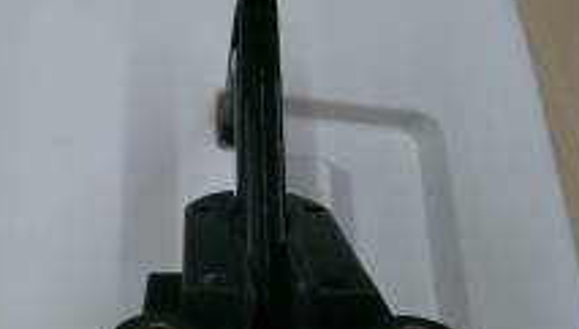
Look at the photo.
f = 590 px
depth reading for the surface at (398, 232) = 142 millimeters
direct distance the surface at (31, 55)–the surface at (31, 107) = 15 millimeters
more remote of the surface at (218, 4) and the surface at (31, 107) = the surface at (218, 4)
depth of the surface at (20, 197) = 110 millimeters
